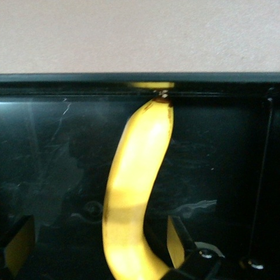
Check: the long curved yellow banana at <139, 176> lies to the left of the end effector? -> Nope
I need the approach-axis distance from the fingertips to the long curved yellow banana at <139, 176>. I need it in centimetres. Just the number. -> 0.6
